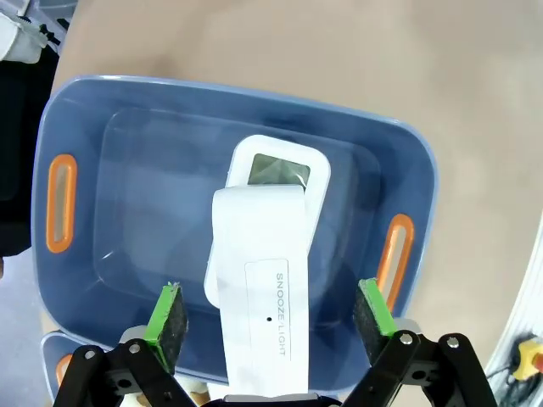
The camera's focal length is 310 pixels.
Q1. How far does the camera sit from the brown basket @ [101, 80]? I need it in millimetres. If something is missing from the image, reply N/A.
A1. N/A

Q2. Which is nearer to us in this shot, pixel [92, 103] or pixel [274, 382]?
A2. pixel [274, 382]

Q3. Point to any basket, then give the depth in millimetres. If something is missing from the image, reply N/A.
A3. [128, 111], 255 mm

